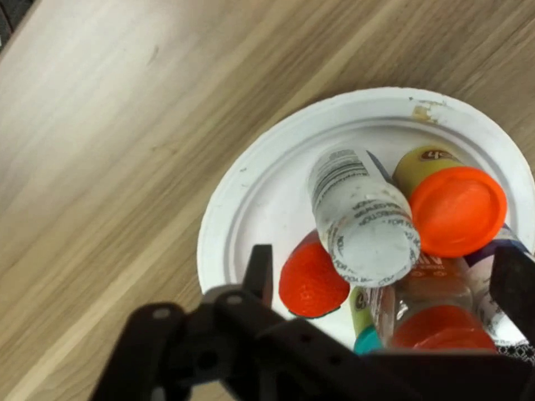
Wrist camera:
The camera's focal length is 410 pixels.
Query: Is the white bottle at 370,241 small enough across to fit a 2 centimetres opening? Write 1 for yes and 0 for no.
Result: 0
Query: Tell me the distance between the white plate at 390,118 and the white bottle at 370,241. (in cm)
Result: 7.8 centimetres
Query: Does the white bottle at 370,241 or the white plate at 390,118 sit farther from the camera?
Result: the white plate
